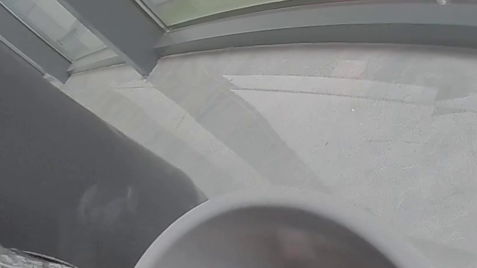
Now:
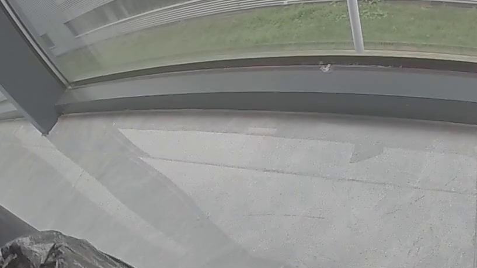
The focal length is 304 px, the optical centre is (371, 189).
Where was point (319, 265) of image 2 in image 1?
[440, 192]
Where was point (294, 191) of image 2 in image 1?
[412, 120]
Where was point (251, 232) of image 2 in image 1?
[369, 159]
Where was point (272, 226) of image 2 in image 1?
[391, 154]
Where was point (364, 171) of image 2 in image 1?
out of view
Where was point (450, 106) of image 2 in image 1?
out of view
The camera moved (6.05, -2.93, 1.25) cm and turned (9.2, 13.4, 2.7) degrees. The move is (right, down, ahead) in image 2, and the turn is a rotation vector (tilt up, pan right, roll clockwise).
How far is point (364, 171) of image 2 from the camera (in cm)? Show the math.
In image 1: out of view, so can't triangulate
Depth by eye ≈ 41.1 cm
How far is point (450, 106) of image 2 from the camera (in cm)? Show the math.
In image 1: out of view, so can't triangulate
Depth by eye ≈ 41.2 cm
